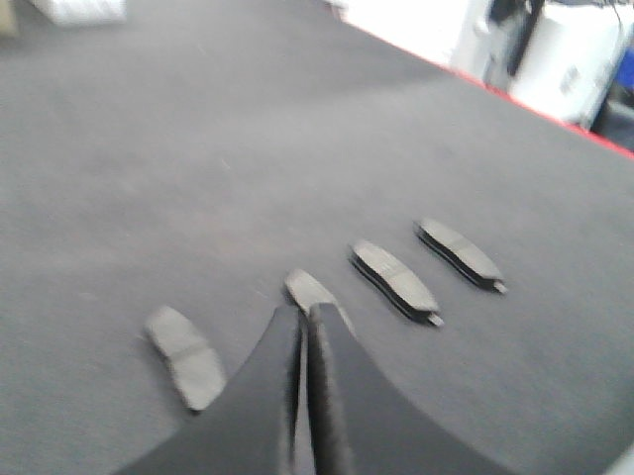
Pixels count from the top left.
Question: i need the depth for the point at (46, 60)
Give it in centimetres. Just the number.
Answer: 78.6

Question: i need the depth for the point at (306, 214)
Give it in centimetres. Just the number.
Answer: 54.1

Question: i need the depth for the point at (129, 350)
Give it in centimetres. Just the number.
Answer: 37.0

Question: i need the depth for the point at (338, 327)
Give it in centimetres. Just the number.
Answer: 11.1

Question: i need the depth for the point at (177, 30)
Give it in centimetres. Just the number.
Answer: 99.9

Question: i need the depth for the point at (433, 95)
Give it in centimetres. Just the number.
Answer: 89.8

